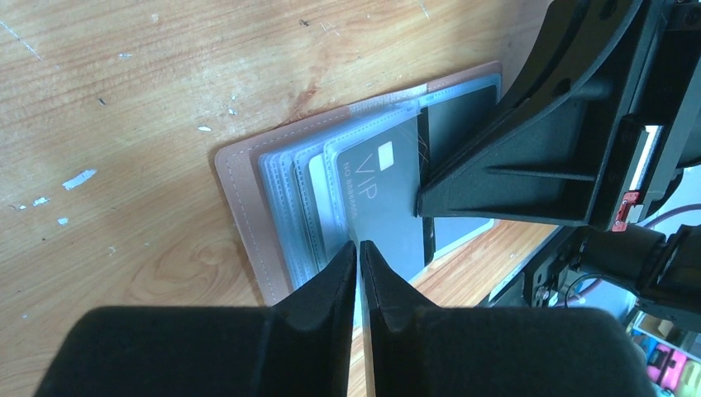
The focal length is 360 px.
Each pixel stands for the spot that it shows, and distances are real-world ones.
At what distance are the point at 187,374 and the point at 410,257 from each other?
16.7cm

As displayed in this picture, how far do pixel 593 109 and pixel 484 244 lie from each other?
0.127m

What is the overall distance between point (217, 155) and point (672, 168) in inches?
7.40

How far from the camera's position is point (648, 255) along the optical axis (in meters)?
0.313

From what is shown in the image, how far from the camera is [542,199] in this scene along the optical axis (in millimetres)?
179

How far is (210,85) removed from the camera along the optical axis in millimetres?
115

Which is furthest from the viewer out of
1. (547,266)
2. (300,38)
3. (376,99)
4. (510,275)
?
(547,266)

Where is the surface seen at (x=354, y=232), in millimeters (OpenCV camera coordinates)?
(-1, 14, 160)

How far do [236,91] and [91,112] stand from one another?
4.2 centimetres

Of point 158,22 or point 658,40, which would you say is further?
point 658,40

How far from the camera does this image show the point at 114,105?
0.102 m

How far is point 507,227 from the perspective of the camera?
0.275 metres

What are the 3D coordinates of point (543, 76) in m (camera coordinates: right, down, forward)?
(0.087, -0.059, 0.166)

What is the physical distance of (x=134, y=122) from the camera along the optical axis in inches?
4.17

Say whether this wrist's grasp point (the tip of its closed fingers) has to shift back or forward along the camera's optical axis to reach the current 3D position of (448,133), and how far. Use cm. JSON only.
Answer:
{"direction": "forward", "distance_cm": 3.2}

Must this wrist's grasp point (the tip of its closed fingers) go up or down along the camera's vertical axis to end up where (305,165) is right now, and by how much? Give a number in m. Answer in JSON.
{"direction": "up", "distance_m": 0.032}

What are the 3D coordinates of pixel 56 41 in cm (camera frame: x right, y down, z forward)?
(-7.7, -4.1, 9.0)

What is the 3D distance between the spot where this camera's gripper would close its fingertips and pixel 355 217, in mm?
15

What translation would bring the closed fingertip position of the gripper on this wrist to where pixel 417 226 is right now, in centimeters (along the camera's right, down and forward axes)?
(3.3, -0.6, 3.8)

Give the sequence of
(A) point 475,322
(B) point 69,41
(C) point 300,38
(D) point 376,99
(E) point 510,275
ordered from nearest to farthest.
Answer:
(A) point 475,322 < (B) point 69,41 < (C) point 300,38 < (D) point 376,99 < (E) point 510,275

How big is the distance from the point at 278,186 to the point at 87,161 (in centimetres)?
5.9

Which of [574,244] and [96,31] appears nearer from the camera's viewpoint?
[96,31]

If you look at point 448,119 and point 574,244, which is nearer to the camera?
point 448,119

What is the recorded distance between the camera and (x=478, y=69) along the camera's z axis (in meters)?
0.192

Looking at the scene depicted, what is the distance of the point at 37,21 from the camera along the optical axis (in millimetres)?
87

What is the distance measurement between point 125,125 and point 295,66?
6.0 centimetres

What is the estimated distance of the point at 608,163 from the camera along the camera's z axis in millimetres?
159
